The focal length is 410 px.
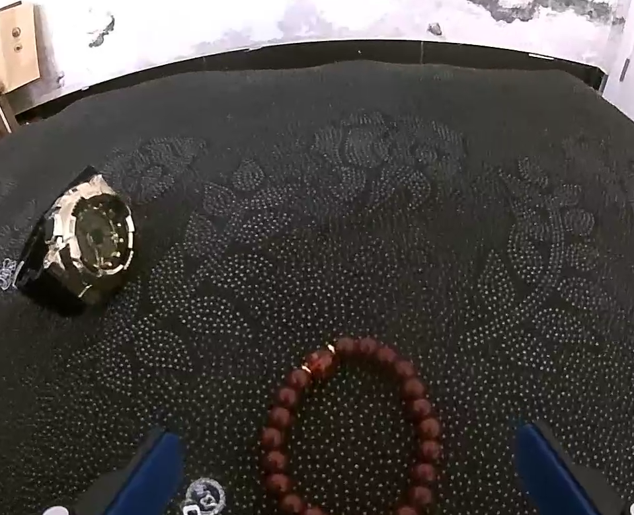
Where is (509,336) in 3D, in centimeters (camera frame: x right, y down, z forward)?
(7.5, 3.0, 14.5)

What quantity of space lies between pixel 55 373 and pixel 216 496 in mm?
95

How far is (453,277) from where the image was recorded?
16.6cm

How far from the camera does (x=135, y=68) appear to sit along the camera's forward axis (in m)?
1.355

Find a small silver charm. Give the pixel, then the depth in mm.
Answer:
(203,501), 112 mm

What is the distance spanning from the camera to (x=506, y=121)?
10.05 inches

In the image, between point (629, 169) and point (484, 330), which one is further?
point (629, 169)

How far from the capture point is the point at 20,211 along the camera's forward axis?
9.24 inches

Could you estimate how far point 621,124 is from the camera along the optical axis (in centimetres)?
26.9

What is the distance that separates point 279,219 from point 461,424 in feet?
0.405

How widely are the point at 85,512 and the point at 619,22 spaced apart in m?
1.929

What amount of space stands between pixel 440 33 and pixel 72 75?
56.42 inches

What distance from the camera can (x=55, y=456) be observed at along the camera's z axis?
122mm

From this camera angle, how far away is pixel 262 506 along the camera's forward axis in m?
0.111

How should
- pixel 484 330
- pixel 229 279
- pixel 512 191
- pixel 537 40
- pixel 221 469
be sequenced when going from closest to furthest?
pixel 221 469 → pixel 484 330 → pixel 229 279 → pixel 512 191 → pixel 537 40

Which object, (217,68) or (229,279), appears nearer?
(229,279)

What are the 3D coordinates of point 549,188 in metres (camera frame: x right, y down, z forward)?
(0.131, -0.044, 0.205)

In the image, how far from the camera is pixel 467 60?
1.358m
